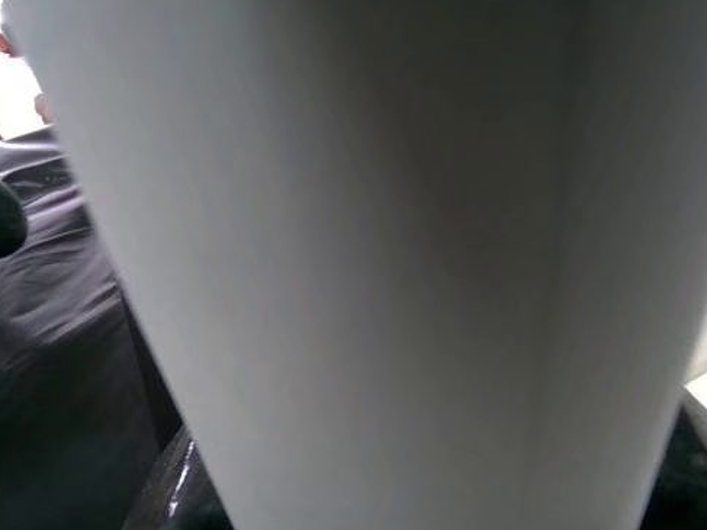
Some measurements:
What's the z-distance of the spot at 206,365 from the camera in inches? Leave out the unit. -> 2.2
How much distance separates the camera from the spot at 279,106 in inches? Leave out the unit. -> 1.7
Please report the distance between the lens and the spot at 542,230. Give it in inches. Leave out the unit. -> 1.8
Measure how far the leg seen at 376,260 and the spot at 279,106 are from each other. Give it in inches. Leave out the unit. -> 0.6
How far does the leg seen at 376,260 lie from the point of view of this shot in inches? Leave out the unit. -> 1.8
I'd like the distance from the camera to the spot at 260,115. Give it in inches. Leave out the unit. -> 1.7
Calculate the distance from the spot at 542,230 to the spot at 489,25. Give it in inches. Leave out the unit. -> 0.6
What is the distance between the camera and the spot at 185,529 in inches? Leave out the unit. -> 2.4
